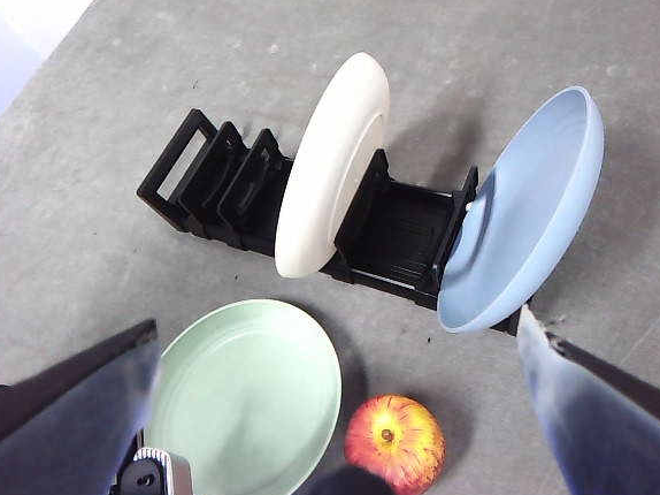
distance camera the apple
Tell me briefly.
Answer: About 36.6 cm from the camera.
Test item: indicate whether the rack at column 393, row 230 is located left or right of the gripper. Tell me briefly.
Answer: The rack? right.
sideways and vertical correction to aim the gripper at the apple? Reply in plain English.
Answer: Needs 3.5 cm right and 19.8 cm down to point at the apple.
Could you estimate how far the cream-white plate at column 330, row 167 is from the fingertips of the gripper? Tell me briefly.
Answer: Estimated at 22.6 cm.
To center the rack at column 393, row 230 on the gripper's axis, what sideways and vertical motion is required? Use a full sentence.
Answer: It's 5.0 cm right and 11.0 cm down in the gripper's frame.
